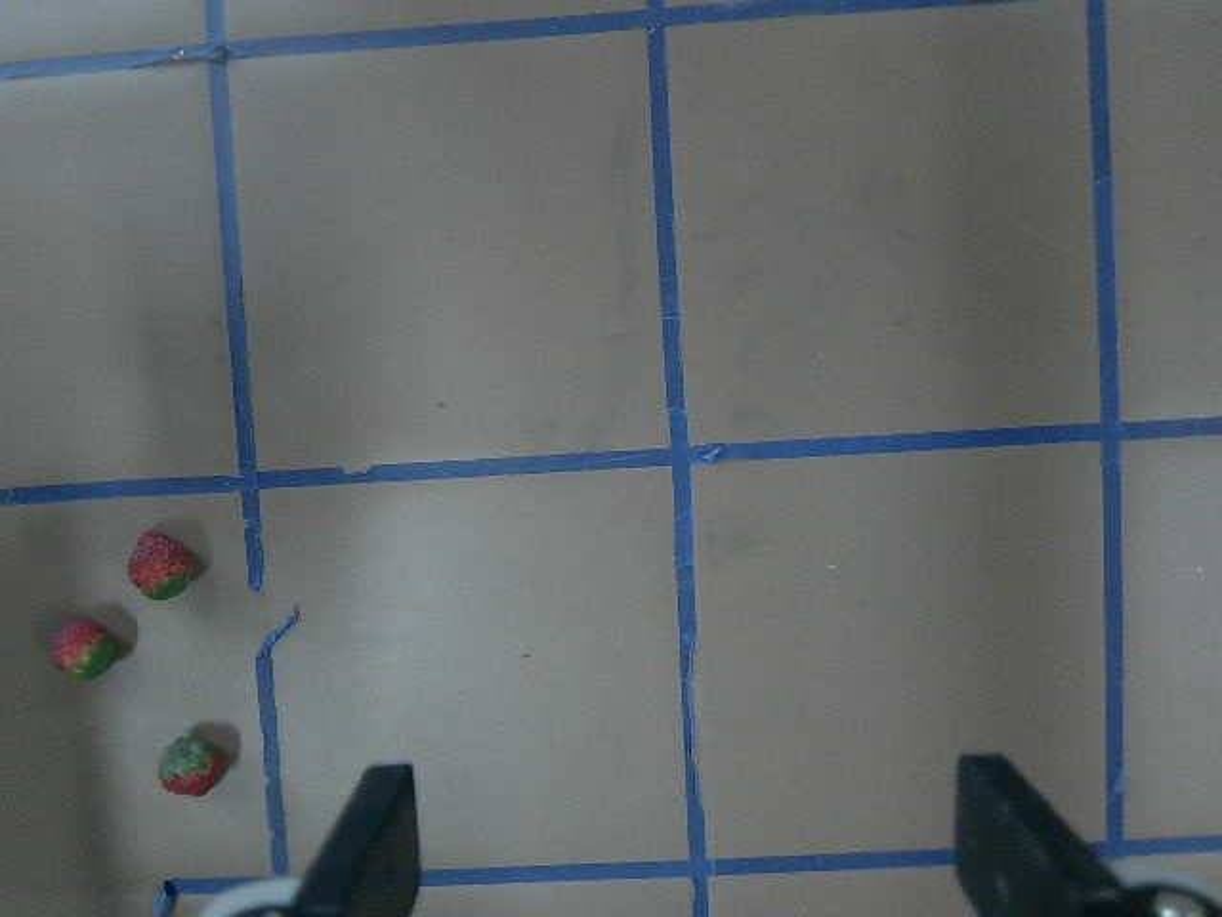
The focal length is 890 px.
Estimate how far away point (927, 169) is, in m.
0.478
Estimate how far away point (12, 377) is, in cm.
50.3
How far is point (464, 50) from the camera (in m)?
0.481
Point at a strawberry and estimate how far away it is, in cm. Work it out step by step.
Pixel: (163, 564)
Endpoints: (137, 542), (182, 587)
Apparent span = √((182 − 137)² + (587 − 542)²) = 64 px
Real span ≈ 3.5 cm
Depth = focal length × real span ÷ apparent span = 890 × 3.5 ÷ 64 = 48.7 cm
